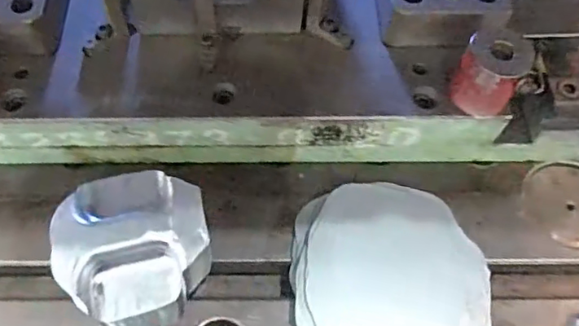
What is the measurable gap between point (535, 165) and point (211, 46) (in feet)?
1.090

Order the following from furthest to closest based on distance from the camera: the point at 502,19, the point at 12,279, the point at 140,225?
the point at 12,279
the point at 502,19
the point at 140,225

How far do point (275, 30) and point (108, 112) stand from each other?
0.166 metres

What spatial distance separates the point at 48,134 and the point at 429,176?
1.183 feet

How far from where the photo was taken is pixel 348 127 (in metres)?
0.497

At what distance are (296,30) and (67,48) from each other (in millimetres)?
212

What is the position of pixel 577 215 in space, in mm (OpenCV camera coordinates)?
(263, 46, 549)

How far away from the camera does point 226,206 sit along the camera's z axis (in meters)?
0.542

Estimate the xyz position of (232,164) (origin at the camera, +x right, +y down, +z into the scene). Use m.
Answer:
(-0.058, 0.000, 0.563)

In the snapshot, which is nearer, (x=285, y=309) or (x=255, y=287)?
(x=285, y=309)

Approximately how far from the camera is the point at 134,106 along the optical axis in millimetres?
483

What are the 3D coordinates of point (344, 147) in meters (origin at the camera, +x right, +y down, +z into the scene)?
(0.049, -0.016, 0.525)

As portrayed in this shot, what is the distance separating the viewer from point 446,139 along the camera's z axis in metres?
0.519

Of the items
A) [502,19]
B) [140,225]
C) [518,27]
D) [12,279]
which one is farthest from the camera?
[518,27]

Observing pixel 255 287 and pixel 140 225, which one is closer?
pixel 140 225

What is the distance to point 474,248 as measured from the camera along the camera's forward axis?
0.493 metres

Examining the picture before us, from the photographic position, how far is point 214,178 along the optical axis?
1.820 ft

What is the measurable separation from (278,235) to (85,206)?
17.9 cm

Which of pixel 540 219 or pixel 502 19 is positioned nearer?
pixel 502 19

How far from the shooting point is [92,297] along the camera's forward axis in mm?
416

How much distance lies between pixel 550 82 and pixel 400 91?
12.7 cm

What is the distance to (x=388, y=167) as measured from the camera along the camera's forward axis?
564mm

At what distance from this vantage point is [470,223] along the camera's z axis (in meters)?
0.546
